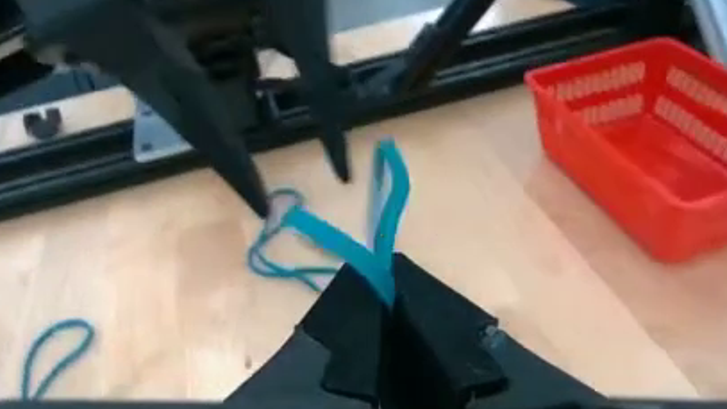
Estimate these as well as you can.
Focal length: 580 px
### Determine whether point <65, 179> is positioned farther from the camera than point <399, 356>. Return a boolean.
true

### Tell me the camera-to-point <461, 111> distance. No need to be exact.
467 mm

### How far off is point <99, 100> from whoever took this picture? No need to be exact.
537 mm

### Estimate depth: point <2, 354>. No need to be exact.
328 mm

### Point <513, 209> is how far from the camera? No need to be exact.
378 mm

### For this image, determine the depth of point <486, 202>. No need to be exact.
384 mm

